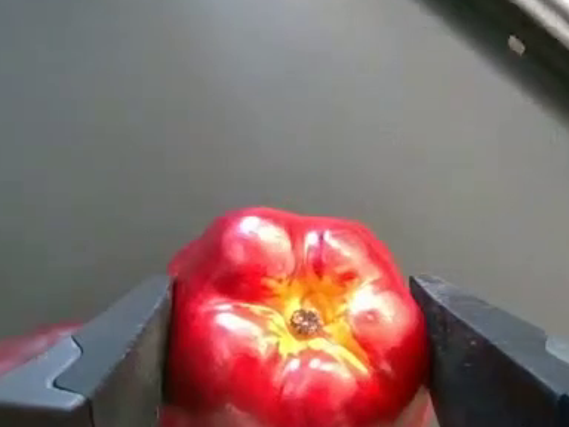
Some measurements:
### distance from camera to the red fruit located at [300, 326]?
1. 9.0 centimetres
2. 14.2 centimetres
1

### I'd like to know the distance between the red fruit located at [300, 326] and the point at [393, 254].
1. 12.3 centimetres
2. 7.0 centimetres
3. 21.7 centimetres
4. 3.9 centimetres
1

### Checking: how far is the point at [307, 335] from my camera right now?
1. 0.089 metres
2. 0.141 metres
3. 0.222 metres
1

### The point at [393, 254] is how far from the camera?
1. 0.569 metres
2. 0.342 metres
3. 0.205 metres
3

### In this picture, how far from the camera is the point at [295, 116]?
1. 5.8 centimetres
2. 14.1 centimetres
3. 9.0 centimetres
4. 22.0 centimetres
4

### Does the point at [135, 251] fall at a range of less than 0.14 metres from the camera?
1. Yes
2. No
2

